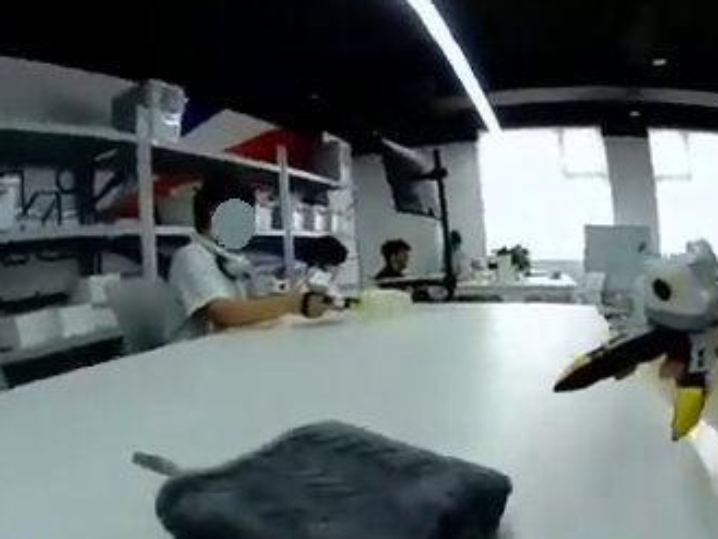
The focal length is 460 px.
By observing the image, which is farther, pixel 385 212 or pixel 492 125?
pixel 385 212

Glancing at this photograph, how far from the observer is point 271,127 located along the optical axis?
5.108m

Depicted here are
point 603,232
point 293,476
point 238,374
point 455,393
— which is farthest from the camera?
point 603,232

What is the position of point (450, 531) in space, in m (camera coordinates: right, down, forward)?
(0.054, 0.141, 0.220)

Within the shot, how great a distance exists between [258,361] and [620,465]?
0.727 meters

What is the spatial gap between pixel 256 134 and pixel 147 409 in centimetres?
464.5

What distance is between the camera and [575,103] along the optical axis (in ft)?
18.634

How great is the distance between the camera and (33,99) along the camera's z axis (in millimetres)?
2364

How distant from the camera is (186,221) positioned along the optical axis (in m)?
3.297

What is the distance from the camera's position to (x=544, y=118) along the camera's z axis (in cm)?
588.3

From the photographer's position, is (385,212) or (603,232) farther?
(385,212)

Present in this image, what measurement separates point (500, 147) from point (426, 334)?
5.748 meters

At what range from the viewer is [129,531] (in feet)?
0.929

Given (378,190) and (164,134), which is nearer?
(164,134)

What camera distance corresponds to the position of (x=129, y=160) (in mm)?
2866

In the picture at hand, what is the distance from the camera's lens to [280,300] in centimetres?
156.2

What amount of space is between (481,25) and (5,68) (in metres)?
3.895

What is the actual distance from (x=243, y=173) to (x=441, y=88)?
2.829 metres

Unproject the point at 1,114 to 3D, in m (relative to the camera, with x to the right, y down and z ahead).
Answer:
(-2.169, -1.123, 2.134)

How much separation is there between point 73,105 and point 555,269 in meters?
5.776

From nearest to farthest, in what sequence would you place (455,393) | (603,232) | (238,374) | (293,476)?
(293,476)
(455,393)
(238,374)
(603,232)

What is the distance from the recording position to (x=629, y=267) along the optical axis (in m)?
5.333

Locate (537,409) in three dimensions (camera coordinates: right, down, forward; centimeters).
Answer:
(23.5, 17.1, 54.4)
